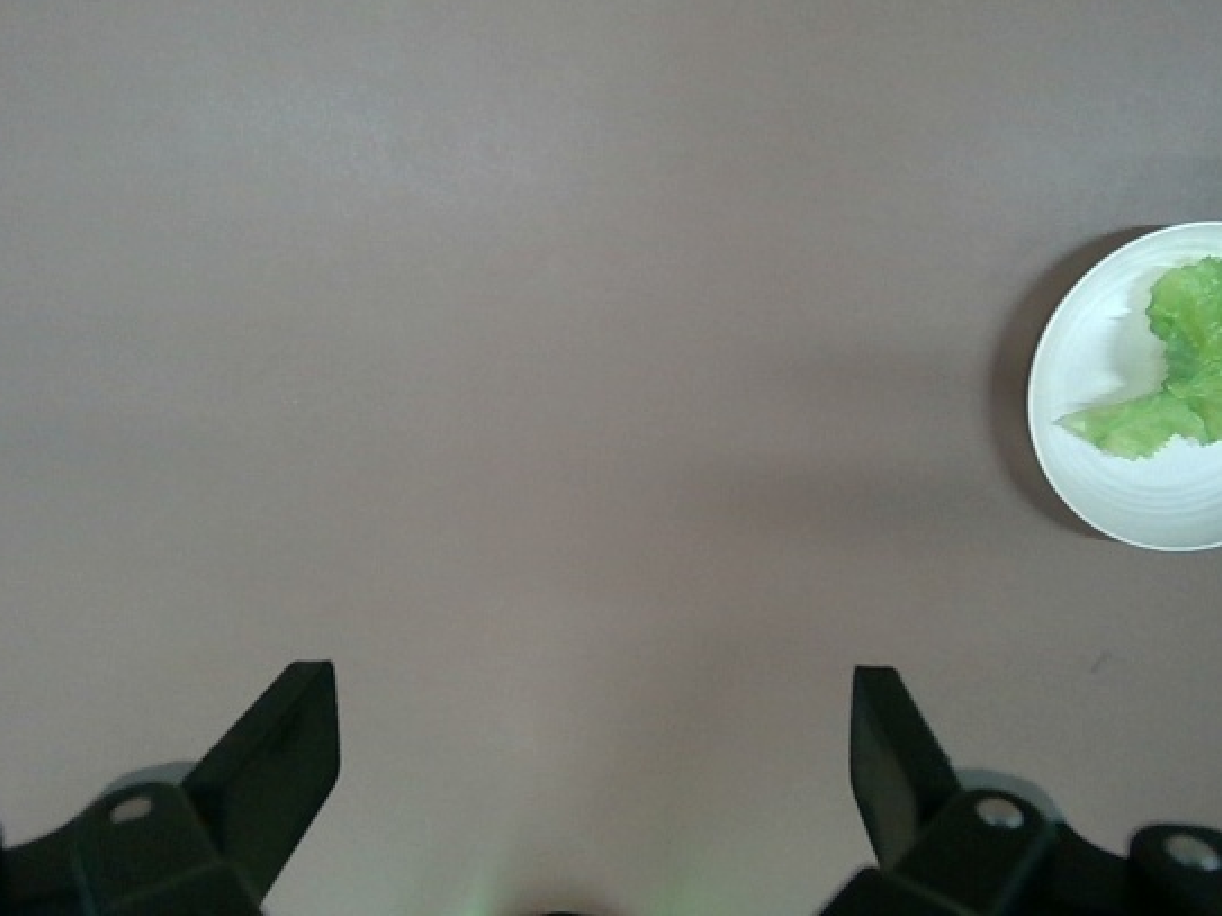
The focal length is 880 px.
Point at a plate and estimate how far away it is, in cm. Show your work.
Location: (1193, 498)
Edges: (1194, 223), (1194, 548)
Size in pixels = 548 - 223 = 325 px
Real size: about 22.1 cm
Distance from the camera = focal length * real size / size in pixels = 880 * 22.1 / 325 = 59.8 cm
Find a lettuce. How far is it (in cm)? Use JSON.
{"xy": [1218, 313], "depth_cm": 58.7}
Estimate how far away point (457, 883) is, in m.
0.685
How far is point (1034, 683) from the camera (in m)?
0.650
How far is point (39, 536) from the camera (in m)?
0.638
